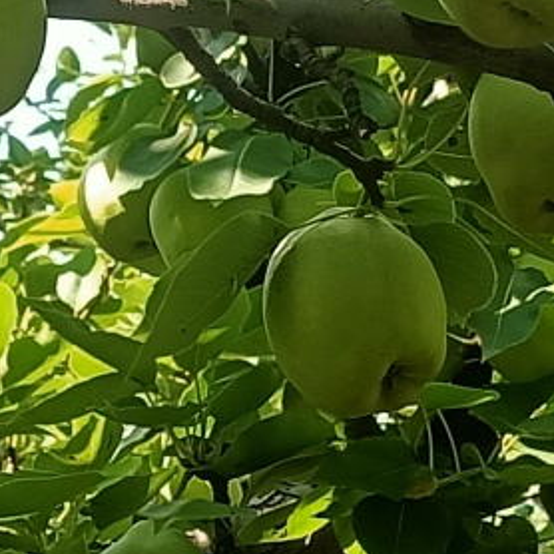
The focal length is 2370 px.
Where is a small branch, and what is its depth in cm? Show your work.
Pixel: (281, 116)
Endpoints: (166, 36), (381, 184)
Apparent span = sqrt((381 - 166)^2 + (184 - 36)^2) = 261 px
True span: about 11.0 cm
Distance from the camera = focal length * true span / apparent span = 2370 * 11.0 / 261 = 99.9 cm
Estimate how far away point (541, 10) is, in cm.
76.1
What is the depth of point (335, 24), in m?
0.917
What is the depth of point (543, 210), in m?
0.956
